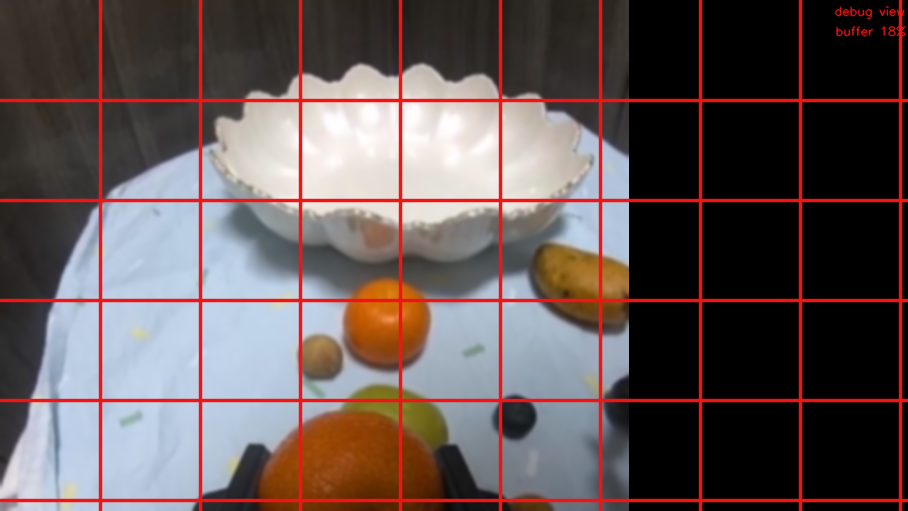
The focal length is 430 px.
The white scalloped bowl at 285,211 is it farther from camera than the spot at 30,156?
no
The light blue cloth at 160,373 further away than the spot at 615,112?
no
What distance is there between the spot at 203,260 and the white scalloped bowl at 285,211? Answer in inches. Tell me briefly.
Estimated: 3.8 in.
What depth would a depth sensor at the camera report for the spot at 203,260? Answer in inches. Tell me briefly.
I'd estimate 11.9 in.
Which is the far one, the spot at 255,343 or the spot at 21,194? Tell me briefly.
The spot at 21,194 sits farther back.
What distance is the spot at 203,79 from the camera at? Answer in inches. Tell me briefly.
Depth: 19.3 in.
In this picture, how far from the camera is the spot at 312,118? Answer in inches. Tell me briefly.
Maybe 15.7 in.
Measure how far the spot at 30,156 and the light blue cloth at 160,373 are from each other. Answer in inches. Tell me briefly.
Just about 12.7 in.
